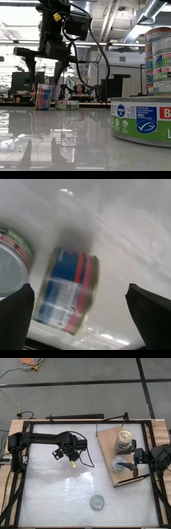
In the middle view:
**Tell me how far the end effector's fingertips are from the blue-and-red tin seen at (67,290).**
Looks like 1.0 centimetres.

